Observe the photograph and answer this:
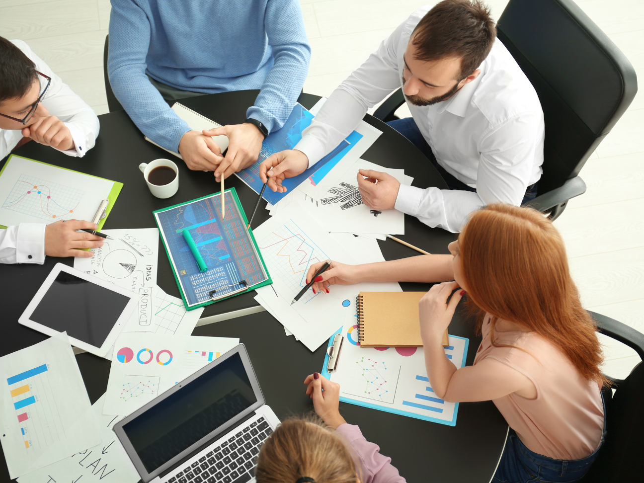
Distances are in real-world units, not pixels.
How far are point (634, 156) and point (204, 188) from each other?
2.37 m

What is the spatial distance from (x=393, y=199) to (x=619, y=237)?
1.60m

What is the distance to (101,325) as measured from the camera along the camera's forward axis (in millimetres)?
1238

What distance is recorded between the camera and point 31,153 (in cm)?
153

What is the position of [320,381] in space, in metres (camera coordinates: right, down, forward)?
(0.00, 0.33, 1.13)

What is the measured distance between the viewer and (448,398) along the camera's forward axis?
3.72ft

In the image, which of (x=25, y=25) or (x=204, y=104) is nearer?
(x=204, y=104)

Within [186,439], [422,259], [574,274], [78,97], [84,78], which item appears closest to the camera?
[186,439]

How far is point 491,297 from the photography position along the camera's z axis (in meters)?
1.09

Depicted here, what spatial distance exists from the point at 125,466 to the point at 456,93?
1.37 meters

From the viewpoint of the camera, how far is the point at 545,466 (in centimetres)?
124

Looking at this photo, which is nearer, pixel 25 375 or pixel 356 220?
pixel 25 375

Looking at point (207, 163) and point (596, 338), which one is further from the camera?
point (207, 163)

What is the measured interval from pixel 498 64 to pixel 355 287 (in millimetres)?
823

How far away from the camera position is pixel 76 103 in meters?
1.63

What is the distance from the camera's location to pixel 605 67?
1.31 meters

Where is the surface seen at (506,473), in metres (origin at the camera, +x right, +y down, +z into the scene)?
(0.51, 0.64, 1.32)

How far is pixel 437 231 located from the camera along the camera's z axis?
1440 mm

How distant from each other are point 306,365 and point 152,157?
2.78 ft

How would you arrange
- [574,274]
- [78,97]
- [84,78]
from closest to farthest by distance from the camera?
[78,97]
[574,274]
[84,78]

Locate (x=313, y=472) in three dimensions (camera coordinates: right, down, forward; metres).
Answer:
(-0.01, 0.40, 0.83)

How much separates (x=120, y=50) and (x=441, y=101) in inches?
44.0

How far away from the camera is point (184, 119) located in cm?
162
